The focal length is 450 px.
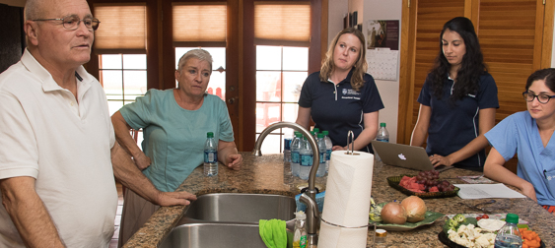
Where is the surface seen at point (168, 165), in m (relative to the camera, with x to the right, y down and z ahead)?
(-0.55, 0.21, 2.27)

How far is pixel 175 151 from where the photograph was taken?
7.43 ft

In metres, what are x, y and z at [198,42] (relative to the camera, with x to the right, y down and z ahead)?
(-0.85, -0.87, 4.84)

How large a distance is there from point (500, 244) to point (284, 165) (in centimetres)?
134

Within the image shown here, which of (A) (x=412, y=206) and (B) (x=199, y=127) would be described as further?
(B) (x=199, y=127)

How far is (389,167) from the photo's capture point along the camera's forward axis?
2.32m

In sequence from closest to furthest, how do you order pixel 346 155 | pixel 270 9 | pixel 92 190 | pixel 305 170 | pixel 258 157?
pixel 346 155 → pixel 92 190 → pixel 305 170 → pixel 258 157 → pixel 270 9

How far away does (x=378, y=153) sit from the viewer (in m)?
2.39

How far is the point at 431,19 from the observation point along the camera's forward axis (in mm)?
3402

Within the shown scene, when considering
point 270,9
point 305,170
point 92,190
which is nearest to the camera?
point 92,190

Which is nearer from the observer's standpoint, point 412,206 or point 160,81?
point 412,206

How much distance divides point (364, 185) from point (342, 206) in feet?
0.26

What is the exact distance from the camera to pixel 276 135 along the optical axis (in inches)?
199

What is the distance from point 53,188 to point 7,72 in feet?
1.16

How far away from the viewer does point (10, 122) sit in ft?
3.92

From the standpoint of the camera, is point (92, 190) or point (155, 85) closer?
point (92, 190)

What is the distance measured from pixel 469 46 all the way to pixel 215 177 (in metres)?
1.57

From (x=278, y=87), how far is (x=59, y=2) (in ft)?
12.0

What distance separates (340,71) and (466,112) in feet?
2.44

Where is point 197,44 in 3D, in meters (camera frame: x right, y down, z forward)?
(-0.86, -0.85, 4.84)

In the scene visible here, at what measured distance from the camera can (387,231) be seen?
1.44 metres

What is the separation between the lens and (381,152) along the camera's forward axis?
7.71ft

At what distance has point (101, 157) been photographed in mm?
1454
